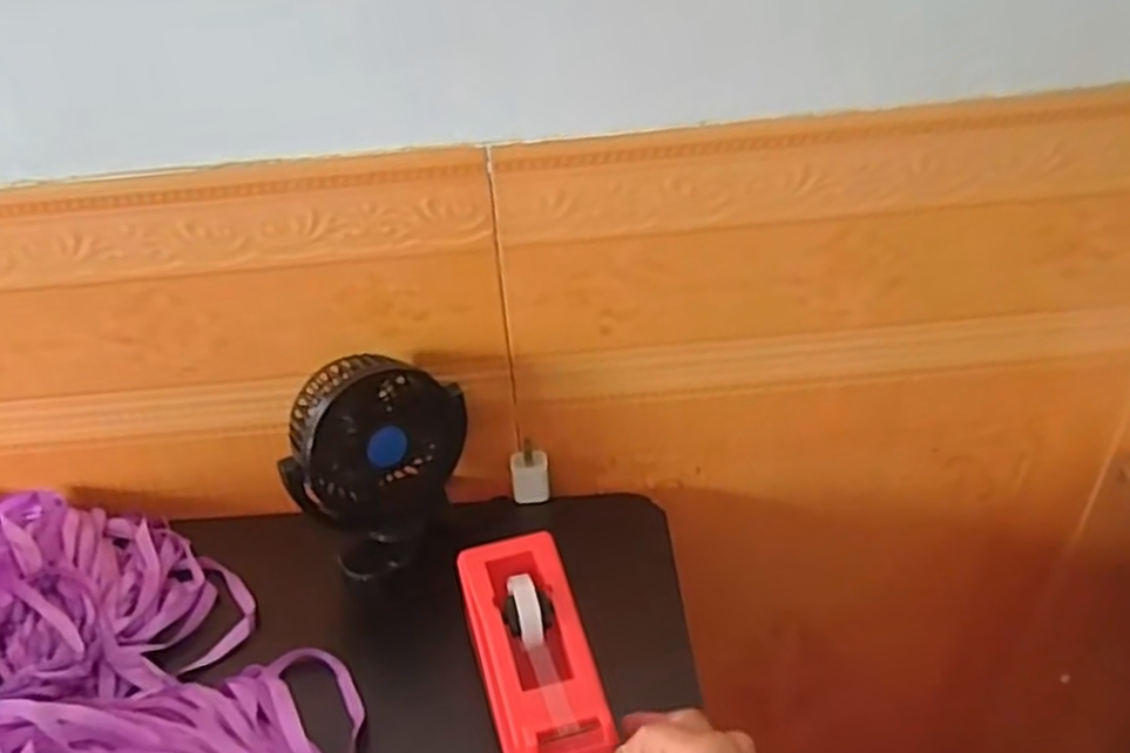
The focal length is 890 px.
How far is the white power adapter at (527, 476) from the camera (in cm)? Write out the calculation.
Endpoints: (527, 440), (534, 505)
Actual size: about 4.8 cm
Size in pixels = sqrt((534 - 527)^2 + (505 - 440)^2) = 65 px
Distance from the camera = focal length * actual size / size in pixels = 890 * 4.8 / 65 = 65.7 cm
